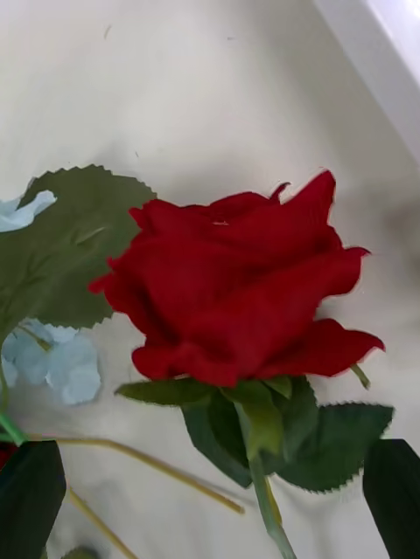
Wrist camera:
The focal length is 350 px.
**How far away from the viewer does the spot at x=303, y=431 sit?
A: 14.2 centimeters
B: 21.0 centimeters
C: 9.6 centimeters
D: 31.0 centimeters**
A

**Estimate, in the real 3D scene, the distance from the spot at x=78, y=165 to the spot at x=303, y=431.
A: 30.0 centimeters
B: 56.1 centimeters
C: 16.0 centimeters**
C

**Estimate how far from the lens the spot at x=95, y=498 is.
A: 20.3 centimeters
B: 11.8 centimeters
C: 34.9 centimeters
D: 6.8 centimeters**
A

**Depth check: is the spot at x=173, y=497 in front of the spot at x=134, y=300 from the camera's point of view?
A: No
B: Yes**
A

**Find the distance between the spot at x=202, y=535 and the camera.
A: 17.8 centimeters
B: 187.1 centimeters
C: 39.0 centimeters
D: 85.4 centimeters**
A

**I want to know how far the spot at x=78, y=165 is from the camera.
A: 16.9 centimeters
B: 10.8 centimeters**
A

